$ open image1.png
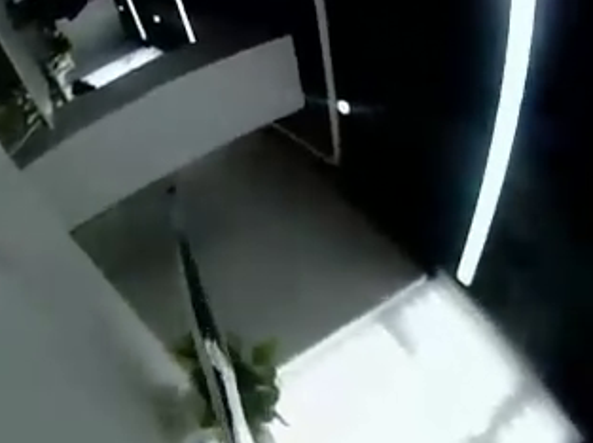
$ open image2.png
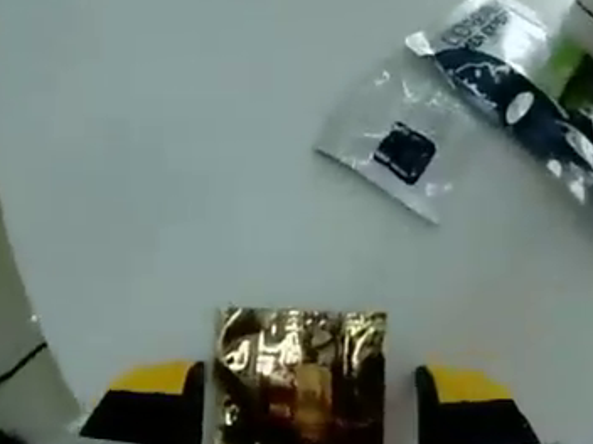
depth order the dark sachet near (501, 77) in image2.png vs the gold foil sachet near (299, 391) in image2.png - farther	the dark sachet
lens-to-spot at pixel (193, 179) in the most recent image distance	0.15m
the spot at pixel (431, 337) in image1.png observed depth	2.62m
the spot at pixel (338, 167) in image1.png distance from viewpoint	3.72m
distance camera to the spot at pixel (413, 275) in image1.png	2.96m
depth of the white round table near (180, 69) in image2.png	0.17m
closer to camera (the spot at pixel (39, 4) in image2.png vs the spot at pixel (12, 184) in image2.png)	the spot at pixel (12, 184) in image2.png
